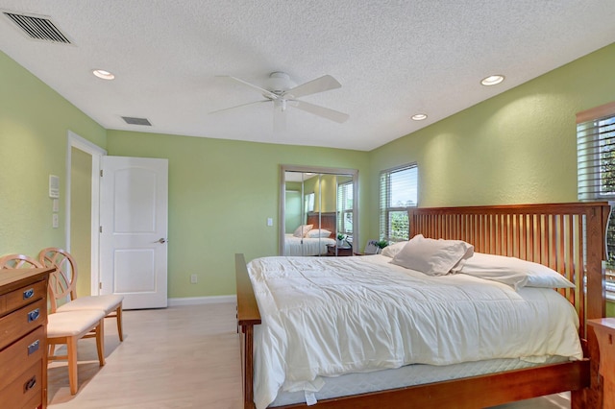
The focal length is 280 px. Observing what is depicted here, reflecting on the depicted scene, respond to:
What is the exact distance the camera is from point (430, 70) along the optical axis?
2.26 m

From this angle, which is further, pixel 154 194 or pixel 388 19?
pixel 154 194

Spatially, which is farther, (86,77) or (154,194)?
(154,194)

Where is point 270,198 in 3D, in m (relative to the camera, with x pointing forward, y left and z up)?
(4.60, 0.60, 0.10)

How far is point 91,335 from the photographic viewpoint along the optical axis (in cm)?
251

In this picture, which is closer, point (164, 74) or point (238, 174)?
point (164, 74)

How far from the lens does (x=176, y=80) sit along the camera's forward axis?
248cm

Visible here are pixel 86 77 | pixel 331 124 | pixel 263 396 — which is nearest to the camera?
pixel 263 396

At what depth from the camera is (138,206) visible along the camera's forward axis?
12.9ft

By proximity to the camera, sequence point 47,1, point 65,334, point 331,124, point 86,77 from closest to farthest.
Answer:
point 47,1
point 65,334
point 86,77
point 331,124

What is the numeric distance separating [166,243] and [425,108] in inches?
146

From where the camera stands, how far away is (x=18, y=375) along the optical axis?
1540 mm

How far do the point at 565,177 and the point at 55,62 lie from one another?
399cm

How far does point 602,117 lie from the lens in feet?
6.30

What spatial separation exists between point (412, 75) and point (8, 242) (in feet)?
11.0

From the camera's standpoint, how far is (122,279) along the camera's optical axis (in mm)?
3867

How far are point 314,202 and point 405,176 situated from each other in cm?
153

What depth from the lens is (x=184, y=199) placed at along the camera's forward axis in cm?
422

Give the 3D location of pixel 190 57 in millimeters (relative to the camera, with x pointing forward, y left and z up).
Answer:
(2107, 864, 1092)

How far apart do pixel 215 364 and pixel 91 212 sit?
286 centimetres

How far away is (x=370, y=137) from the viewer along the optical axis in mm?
4258

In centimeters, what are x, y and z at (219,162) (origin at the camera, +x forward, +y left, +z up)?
(438, 135, 64)

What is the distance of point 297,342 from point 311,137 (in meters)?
3.33
